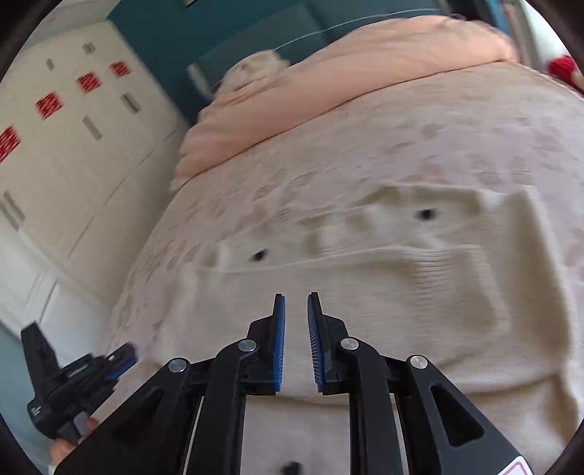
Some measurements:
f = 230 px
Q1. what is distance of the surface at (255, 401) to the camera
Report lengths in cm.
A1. 17.7 cm

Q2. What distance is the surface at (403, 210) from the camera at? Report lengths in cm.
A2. 24.1 cm

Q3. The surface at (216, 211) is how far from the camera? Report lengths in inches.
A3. 19.9 in

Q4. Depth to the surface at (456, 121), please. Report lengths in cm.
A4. 30.9 cm

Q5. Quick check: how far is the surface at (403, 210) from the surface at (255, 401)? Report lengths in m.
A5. 0.259 m

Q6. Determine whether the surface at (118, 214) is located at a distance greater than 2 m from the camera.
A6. No

